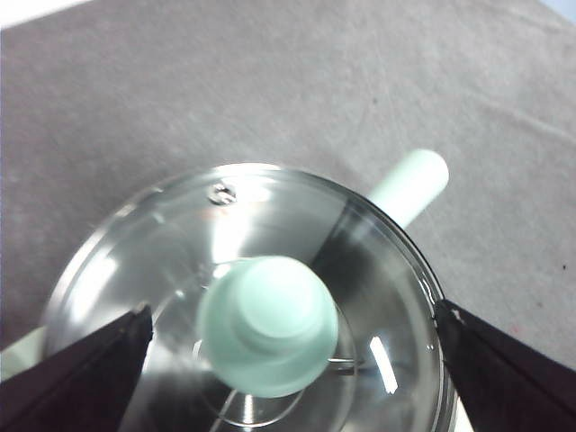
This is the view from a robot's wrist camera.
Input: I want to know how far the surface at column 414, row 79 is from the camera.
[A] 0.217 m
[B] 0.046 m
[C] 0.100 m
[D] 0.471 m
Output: D
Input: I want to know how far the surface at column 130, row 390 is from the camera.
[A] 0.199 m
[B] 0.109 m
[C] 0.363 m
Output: B
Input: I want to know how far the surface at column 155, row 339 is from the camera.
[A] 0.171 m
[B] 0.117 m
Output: A
